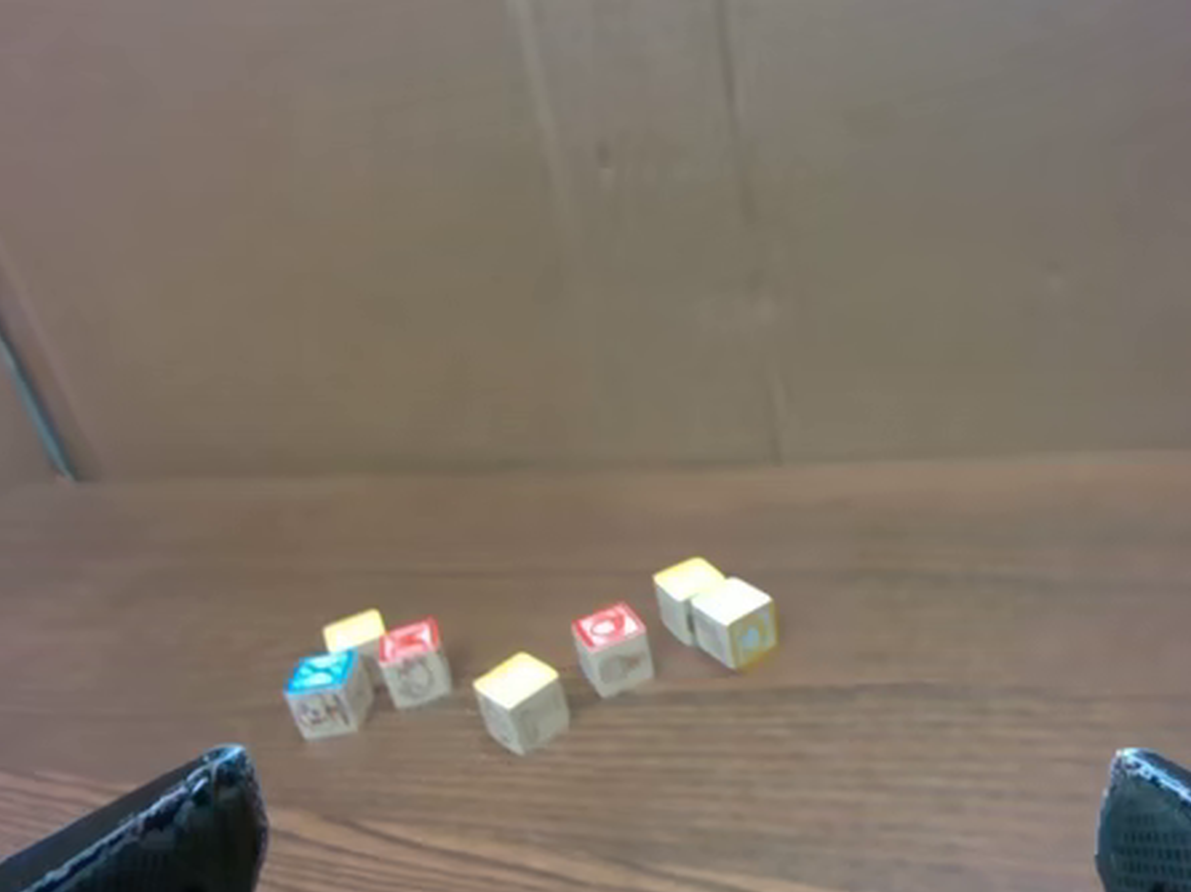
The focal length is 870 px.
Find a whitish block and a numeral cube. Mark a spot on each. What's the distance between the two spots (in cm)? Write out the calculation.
Whitish block: at (329, 690), depth ≈ 42.7 cm
Numeral cube: at (412, 658), depth ≈ 43.9 cm
Gap in the image plane ≈ 4.0 cm
Depth gap = 43.9 − 42.7 = 1.2 cm
Straight-line distance = √(gap in the image plane² + depth gap²) = √(4.0² + 1.2²) = 4.2 cm
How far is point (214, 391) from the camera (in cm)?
84.7
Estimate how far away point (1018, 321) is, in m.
0.562
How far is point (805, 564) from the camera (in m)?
0.509
